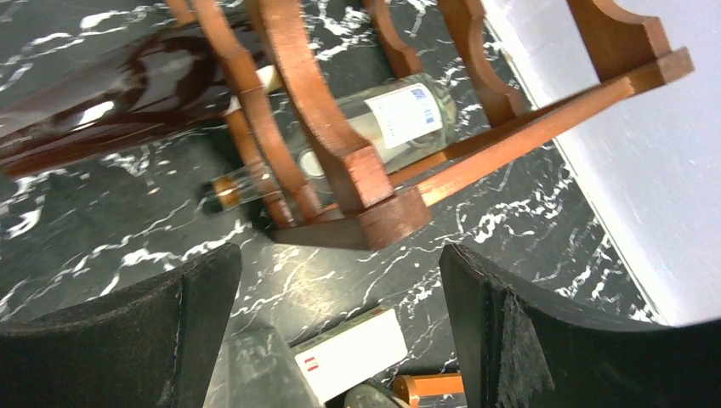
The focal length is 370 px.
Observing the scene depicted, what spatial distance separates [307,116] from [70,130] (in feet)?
0.511

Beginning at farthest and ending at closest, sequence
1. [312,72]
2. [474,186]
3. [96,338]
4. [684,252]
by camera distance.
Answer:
[684,252], [474,186], [312,72], [96,338]

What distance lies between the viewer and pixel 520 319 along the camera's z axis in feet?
0.267

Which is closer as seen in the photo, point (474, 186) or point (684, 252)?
point (474, 186)

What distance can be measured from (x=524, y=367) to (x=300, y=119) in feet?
0.401

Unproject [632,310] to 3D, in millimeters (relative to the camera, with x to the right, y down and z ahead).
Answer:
(423, 160, 569)

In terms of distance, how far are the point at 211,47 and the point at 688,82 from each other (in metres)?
0.489

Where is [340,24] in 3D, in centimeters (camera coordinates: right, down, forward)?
(-2.4, -21.6, 43.2)

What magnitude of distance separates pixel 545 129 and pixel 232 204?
0.246 m

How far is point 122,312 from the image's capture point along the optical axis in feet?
0.246

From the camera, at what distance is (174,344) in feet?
0.304

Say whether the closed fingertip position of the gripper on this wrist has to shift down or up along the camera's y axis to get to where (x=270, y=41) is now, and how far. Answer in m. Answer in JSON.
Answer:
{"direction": "up", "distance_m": 0.086}

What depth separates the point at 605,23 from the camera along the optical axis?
0.228 metres

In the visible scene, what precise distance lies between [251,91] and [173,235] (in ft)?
0.615

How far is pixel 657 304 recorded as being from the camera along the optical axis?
1.907 ft

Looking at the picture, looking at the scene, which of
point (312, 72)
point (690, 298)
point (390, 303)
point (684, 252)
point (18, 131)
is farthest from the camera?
point (690, 298)

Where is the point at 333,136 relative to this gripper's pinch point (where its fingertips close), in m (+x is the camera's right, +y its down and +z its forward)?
(-0.004, -0.047, 0.004)

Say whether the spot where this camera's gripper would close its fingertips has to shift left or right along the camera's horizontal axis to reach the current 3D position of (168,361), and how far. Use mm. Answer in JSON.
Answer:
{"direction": "left", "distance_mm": 39}

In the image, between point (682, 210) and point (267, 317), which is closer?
point (267, 317)

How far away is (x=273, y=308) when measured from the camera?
37.9cm

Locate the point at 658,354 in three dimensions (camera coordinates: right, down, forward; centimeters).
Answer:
(3.9, 1.9, 4.8)

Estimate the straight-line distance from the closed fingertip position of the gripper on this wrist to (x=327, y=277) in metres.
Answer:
0.261

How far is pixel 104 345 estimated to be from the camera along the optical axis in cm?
6.6

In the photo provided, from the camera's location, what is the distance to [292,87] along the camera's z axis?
15.4 cm

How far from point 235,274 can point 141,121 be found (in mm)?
156

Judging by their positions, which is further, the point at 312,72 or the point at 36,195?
the point at 36,195

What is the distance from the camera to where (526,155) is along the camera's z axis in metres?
0.516
